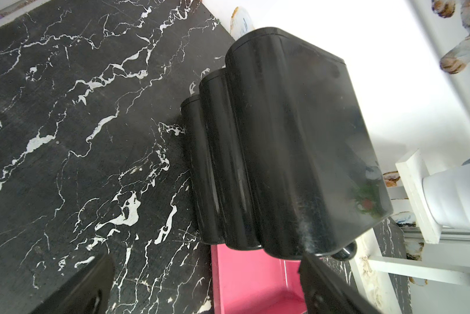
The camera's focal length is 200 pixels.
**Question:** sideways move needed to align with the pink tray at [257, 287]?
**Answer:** right: 80 millimeters

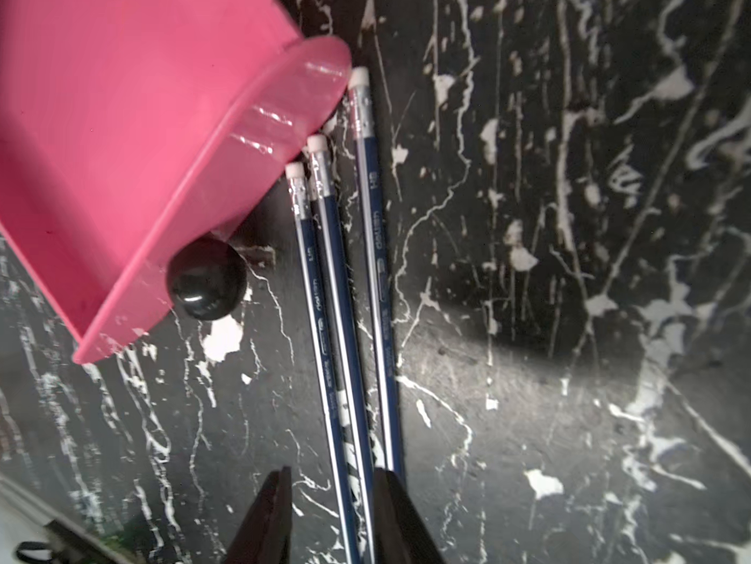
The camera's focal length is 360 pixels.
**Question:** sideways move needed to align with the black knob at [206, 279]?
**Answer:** left: 48 millimeters

